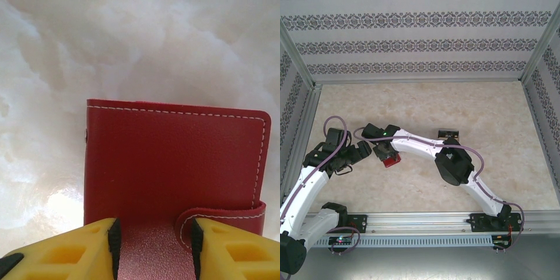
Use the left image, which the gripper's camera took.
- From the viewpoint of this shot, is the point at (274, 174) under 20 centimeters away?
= yes
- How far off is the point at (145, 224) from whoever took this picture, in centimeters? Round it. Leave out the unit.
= 9
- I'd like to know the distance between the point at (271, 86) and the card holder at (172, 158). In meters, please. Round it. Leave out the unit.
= 0.06
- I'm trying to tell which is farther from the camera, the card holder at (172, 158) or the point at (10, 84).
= point at (10, 84)
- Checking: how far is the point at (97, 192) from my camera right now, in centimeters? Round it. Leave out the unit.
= 9
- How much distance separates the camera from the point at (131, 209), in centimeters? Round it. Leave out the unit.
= 9
